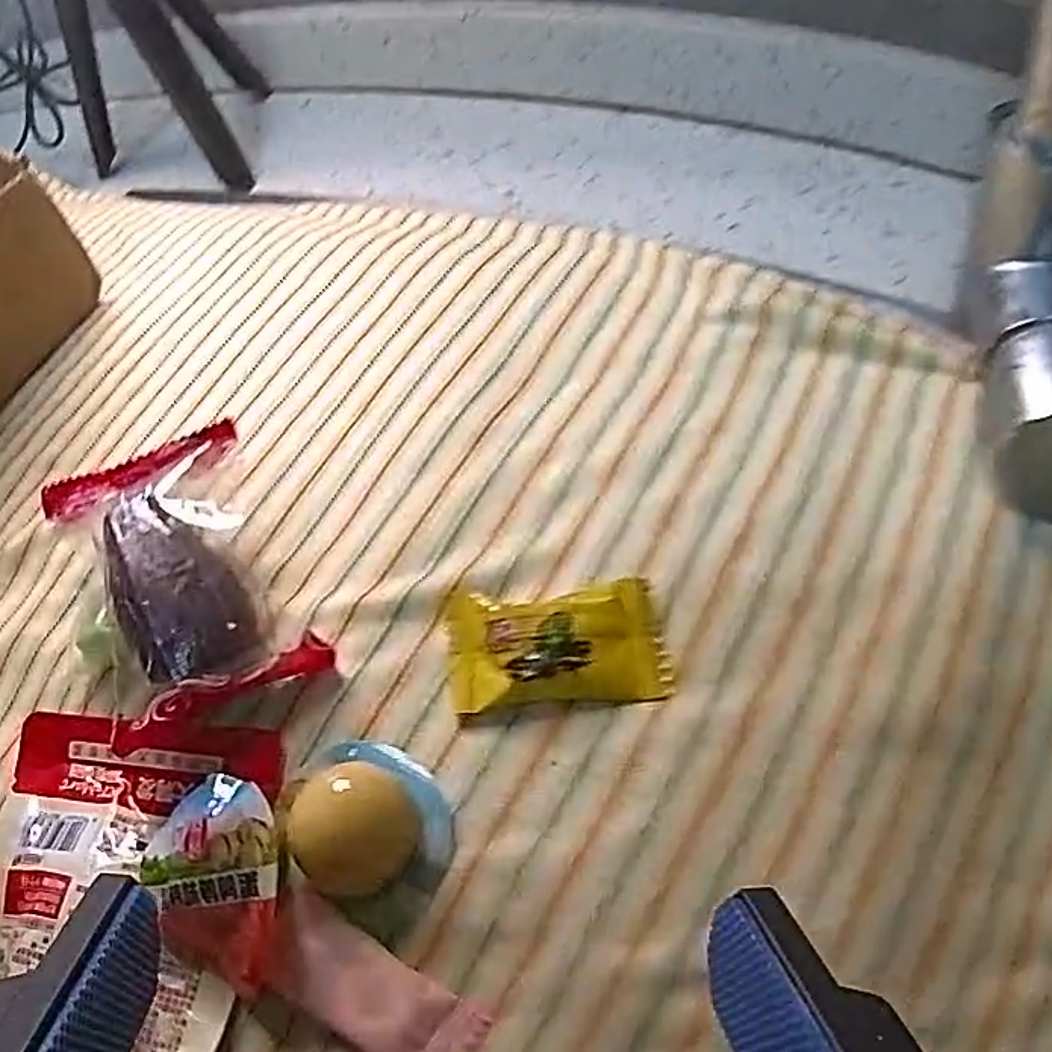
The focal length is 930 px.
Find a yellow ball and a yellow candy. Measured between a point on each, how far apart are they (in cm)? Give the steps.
Yellow ball: pixel (350, 819), depth ≈ 18.6 cm
Yellow candy: pixel (594, 642), depth ≈ 20.2 cm
Difference in the image plane ≈ 6.3 cm
Depth difference = 20.2 - 18.6 = 1.6 cm
Distance = √(difference in the image plane² + depth difference²) = √(6.3² + 1.6²) = 6.5 cm
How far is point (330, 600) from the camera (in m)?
0.228
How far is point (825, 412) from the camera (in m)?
0.222
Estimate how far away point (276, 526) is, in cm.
24.7
